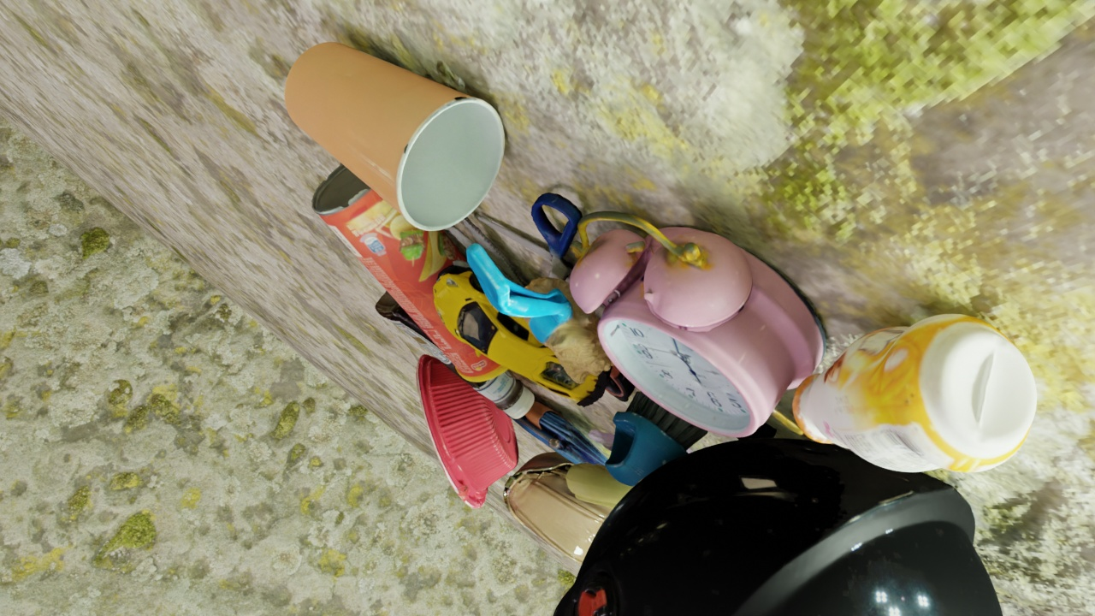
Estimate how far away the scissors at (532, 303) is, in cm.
64.5
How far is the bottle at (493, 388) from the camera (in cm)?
82.2
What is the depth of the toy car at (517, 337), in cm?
60.3
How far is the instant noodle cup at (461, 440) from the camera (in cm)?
92.4
